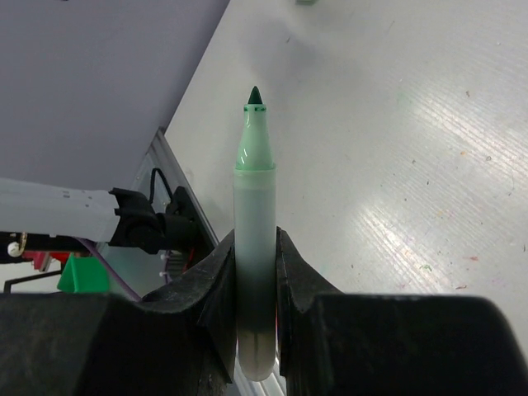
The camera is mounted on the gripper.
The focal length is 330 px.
Q: From this photo, how wide is the mint-green pen seen at [253, 173]? Give it in mm.
A: 14 mm
Q: Could you tell me how long the mint-green pen seen at [253, 173] is in the real world? Give it in mm.
A: 98 mm
Q: the depth at the mint-green pen seen at [253, 173]? Give it in mm.
A: 100 mm
